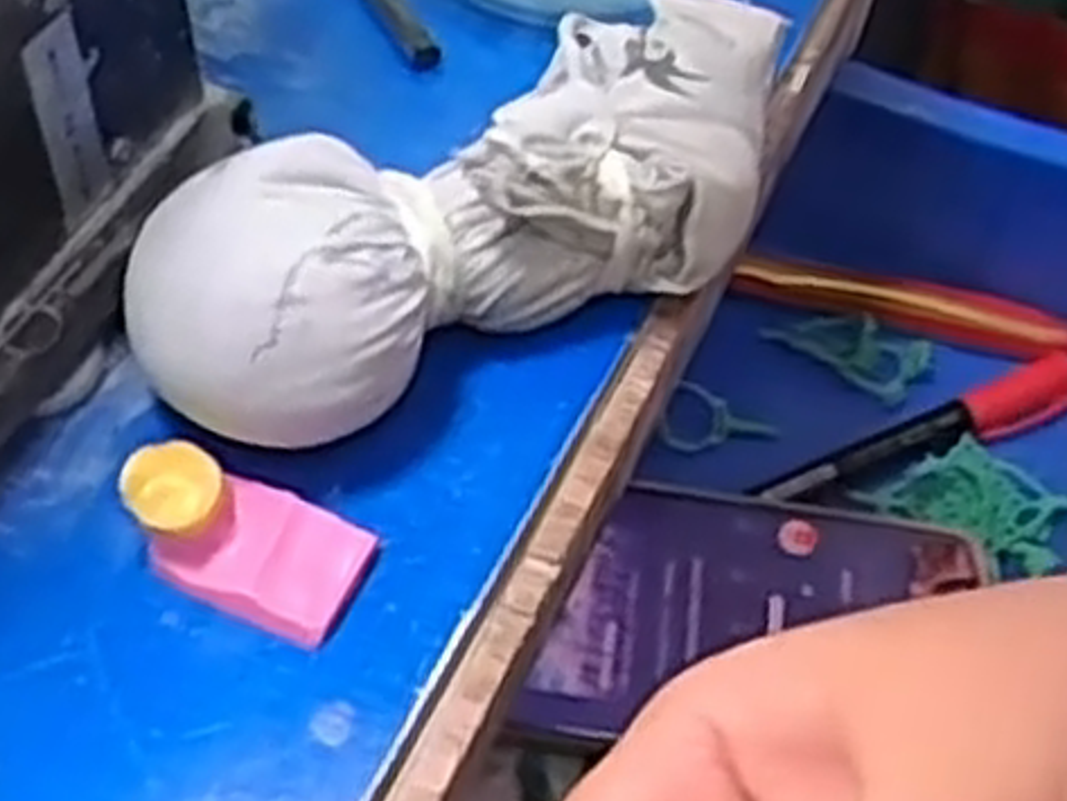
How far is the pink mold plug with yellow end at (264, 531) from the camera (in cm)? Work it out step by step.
Opposite edges: (117, 481), (351, 598)
True size ≈ 4.9 cm
Apparent size = √((351 − 117)² + (598 − 481)²) = 262 px
Focal length ≈ 1630 px
Distance = focal length × true size ÷ apparent size = 1630 × 4.9 ÷ 262 = 30.5 cm
